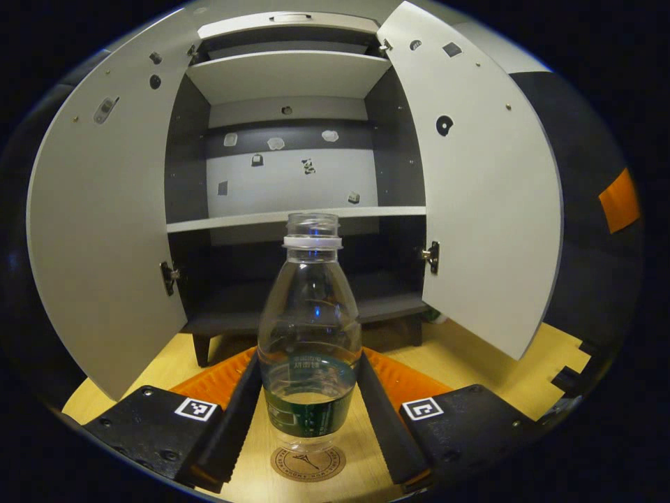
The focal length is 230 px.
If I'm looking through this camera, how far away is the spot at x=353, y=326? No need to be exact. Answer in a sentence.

The spot at x=353, y=326 sits 11 centimeters from the camera.

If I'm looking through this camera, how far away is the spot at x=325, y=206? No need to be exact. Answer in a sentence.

The spot at x=325, y=206 sits 61 centimeters from the camera.

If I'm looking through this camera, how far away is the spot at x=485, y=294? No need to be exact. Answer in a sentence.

The spot at x=485, y=294 sits 25 centimeters from the camera.

